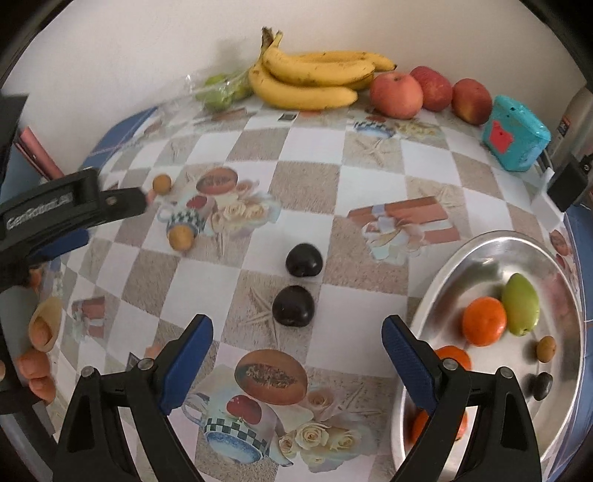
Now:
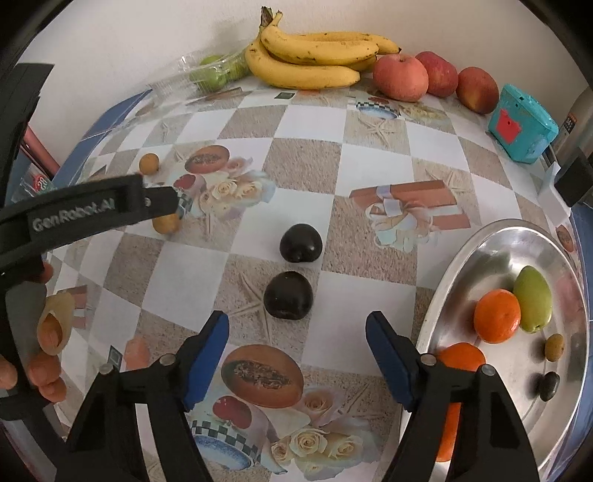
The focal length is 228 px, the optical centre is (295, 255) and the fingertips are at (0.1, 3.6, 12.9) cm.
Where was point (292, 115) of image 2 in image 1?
[295, 137]
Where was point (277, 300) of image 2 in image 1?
[284, 310]
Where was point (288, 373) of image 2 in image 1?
[293, 374]
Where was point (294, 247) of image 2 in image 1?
[298, 263]
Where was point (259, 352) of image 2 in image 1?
[268, 356]
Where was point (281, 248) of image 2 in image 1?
[286, 265]
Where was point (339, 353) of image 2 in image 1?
[339, 355]
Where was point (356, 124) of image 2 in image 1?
[354, 145]
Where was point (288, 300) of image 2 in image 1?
[293, 310]
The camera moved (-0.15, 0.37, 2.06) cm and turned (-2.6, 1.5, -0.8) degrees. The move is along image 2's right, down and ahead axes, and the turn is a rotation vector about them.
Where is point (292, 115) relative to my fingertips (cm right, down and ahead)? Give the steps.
Same point in image 1: (295, 137)
Lens distortion: too large to triangulate
Estimated depth ≈ 21.1 cm
Right of the camera ≈ -0.3 cm
Down from the camera ≈ -15.0 cm
Offset = (right, down, depth) - fingertips = (-0.3, -15.0, 21.1) - (0.1, 3.6, 12.9) = (-0.4, -18.6, 8.2) cm
Is that point where the fingertips would close? no
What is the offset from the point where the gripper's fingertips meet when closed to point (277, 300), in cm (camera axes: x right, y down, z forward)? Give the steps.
Same point in image 1: (284, 310)
Lens distortion: small
Corrected for the turn = (284, 310) rotated by (2.6, -1.5, 0.8) degrees = (277, 299)
Disparity in y = 299 - 300 = -1 px, too small to triangulate
Estimated depth ≈ 12.3 cm
Right of the camera = (x - centre x) * depth / focal length = (277 - 295) * 12.3 / 228 = -1.0 cm
Down from the camera = (y - centre y) * depth / focal length = (300 - 255) * 12.3 / 228 = 2.4 cm
Offset = (right, down, depth) - fingertips = (-1.0, 2.4, 12.3) - (0.1, 3.6, 12.9) = (-1.1, -1.2, -0.6) cm
Is that point where the fingertips would close? maybe
